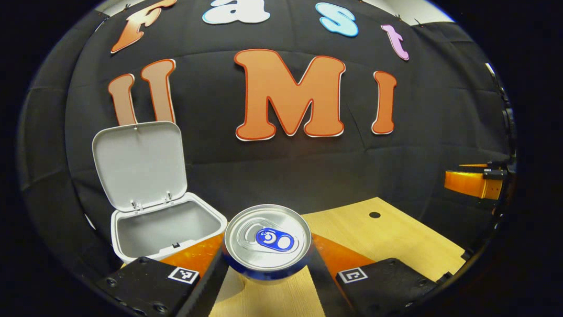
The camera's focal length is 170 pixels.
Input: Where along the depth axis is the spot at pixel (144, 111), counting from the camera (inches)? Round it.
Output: 14 inches.
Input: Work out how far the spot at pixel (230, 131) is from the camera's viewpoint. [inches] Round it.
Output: 18 inches.
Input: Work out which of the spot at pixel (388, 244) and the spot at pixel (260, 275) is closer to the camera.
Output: The spot at pixel (260, 275).
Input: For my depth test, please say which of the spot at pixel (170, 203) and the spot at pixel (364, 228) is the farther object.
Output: The spot at pixel (364, 228).
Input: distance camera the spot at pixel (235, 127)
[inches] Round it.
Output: 18 inches.
